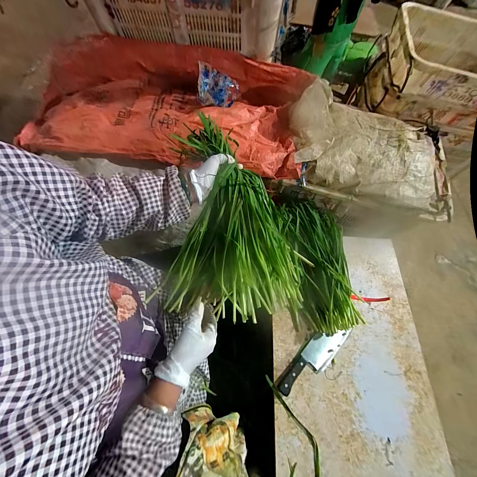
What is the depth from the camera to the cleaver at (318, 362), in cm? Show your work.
Edges: (283, 396), (350, 328)
Real size parallel to the image plane ≈ 24.9 cm
Size in the image = sqrt((350 - 283)^2 + (396 - 328)^2) = 95 px
Focal length ≈ 220 px
Distance = focal length * real size / size in the image = 220 * 24.9 / 95 = 57.7 cm
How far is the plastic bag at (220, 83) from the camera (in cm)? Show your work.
Edges: (203, 62), (203, 105)
Real size parallel to the image plane ≈ 15.0 cm
Size in the image = 105 - 62 = 43 px
Distance = focal length * real size / size in the image = 220 * 15.0 / 43 = 76.7 cm
